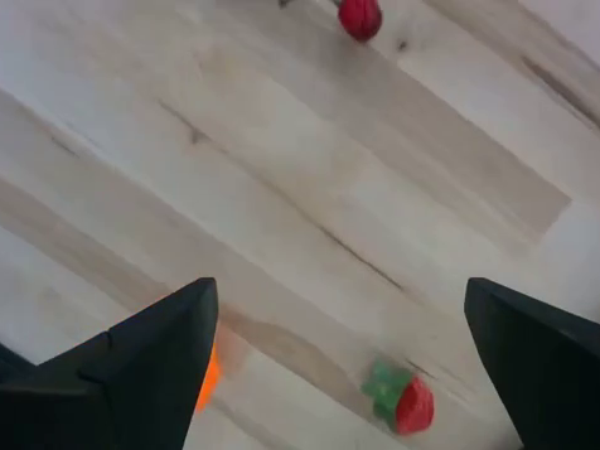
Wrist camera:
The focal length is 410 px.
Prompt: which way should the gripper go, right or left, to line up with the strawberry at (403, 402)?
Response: Right

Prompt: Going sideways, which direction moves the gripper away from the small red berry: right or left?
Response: Left

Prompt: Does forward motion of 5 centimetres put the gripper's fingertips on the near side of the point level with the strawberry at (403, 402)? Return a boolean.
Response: True

